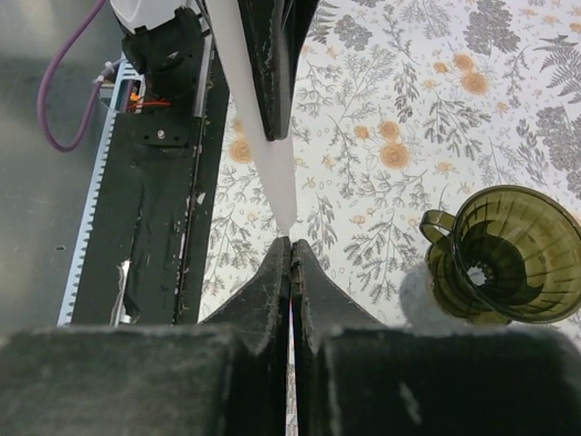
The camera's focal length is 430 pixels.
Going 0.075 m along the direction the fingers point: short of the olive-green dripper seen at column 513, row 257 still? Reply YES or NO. YES
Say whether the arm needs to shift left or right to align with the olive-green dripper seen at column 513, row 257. right
